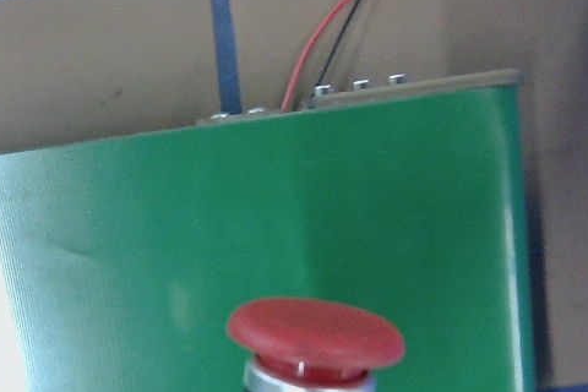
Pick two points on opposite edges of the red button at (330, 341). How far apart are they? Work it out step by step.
True span ≈ 4.1 cm
Edges: (237, 341), (403, 341)
Span in the image = 403 - 237 = 166 px
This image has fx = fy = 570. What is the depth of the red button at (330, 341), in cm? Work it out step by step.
Distance from the camera = focal length * true span / span in the image = 570 * 4.1 / 166 = 14.1 cm
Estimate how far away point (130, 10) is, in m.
0.279
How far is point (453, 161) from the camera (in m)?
0.219
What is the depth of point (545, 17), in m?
0.277
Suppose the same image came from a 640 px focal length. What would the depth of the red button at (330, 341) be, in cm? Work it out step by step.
Distance from the camera = focal length * true span / span in the image = 640 * 4.1 / 166 = 15.8 cm
